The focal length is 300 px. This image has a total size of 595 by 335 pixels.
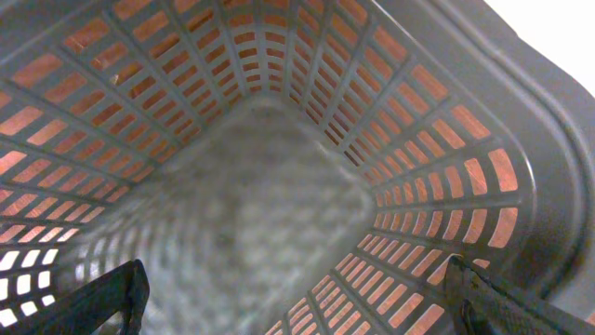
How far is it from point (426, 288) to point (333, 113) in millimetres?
200

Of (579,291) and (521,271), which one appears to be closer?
(579,291)

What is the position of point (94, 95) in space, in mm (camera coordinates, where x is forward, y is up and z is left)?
(228, 56, 156)

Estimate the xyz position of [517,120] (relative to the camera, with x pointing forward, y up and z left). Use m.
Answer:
(0.154, 0.025, -0.113)

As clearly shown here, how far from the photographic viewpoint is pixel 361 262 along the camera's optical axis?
309 mm

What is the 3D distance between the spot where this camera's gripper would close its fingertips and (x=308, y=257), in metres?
0.287

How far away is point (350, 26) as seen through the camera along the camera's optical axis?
0.689 feet

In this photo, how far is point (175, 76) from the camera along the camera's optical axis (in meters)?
0.277

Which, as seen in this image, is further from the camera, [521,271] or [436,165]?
[436,165]

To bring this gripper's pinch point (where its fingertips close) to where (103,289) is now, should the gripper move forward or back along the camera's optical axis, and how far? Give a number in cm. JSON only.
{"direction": "back", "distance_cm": 2.2}

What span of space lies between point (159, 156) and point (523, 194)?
34.8 cm

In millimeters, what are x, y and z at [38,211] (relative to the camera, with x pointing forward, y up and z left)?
(281, -41, 245)

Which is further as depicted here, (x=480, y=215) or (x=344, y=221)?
(x=344, y=221)

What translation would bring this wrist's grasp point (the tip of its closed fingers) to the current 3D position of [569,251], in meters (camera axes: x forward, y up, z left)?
(0.039, -0.004, -0.122)

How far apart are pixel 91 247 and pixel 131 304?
35.1cm

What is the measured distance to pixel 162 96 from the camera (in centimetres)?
28.4

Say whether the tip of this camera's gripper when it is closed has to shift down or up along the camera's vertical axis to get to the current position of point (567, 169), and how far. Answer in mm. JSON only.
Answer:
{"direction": "up", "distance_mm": 33}

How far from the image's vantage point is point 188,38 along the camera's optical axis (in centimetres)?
25.3

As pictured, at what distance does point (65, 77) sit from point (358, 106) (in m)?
0.225

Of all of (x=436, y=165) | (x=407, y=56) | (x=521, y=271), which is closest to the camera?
(x=521, y=271)

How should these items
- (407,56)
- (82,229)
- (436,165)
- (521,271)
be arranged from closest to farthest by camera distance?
(521,271) → (407,56) → (436,165) → (82,229)

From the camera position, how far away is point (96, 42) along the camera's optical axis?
0.198 meters

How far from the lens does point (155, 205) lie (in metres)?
0.376

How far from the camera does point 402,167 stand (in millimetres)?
286

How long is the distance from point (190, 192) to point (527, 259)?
13.47 inches

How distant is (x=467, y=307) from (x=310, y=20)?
0.231m

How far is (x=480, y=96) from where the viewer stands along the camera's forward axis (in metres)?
0.163
